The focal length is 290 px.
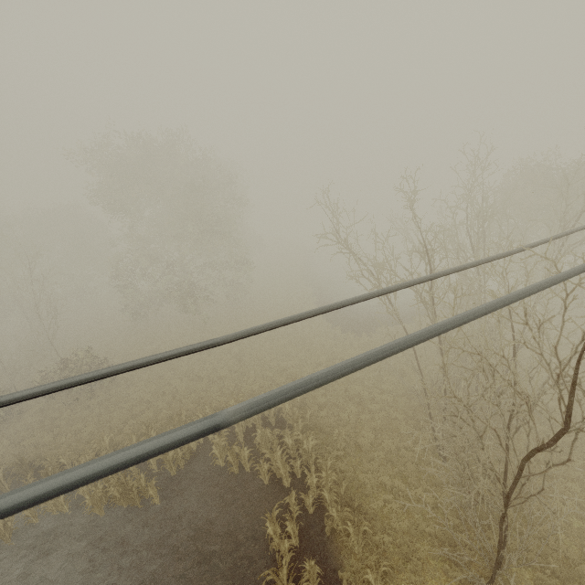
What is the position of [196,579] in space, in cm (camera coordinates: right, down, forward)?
(-329, 987, 1008)

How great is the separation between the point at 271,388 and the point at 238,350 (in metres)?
5.71

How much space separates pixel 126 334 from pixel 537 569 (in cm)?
3228

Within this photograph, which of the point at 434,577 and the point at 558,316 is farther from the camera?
the point at 558,316

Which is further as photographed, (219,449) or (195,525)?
(219,449)

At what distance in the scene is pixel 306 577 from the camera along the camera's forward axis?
849cm

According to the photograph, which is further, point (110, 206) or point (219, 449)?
point (110, 206)

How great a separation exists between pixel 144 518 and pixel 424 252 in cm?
1561

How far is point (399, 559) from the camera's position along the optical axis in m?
9.73

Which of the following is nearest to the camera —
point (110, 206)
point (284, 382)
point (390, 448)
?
point (390, 448)

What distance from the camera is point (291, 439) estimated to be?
13664 mm

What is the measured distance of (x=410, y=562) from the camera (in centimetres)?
938

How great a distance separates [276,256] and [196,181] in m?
28.3

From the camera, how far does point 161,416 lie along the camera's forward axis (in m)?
17.4

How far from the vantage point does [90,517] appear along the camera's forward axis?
12.7 m

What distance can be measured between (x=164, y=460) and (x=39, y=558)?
5201 millimetres

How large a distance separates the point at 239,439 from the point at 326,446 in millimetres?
4508

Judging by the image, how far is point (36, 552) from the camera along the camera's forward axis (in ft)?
38.3

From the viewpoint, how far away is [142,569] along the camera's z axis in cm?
1058

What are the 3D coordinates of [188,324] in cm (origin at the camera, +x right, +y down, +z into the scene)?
(-1090, 331, 3073)

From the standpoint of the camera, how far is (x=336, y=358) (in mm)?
20719

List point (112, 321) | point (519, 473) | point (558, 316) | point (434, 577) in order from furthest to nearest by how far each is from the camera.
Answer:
point (112, 321), point (558, 316), point (434, 577), point (519, 473)
